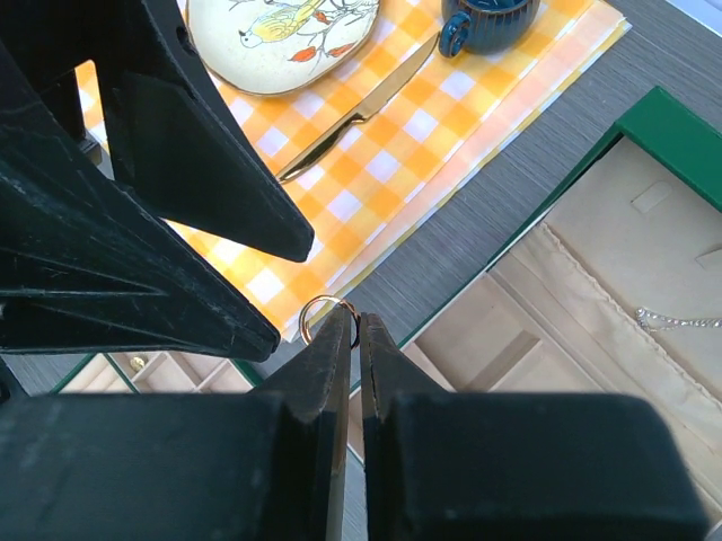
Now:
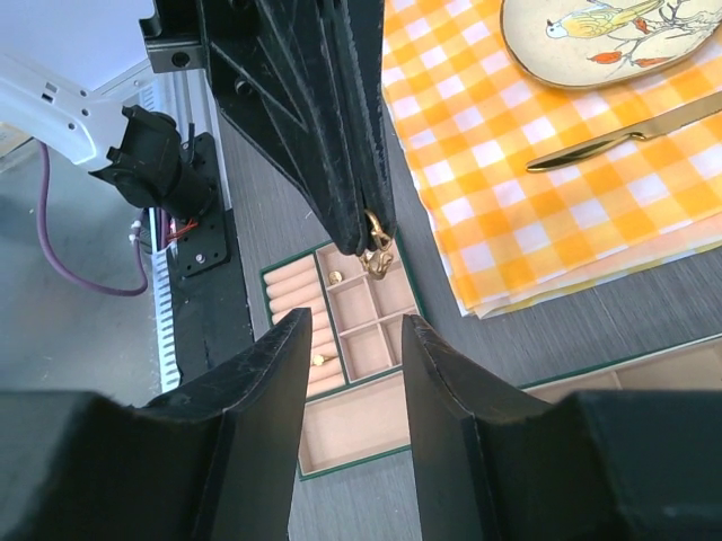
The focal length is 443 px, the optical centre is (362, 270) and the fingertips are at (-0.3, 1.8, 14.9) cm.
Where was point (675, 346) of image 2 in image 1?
[455, 295]
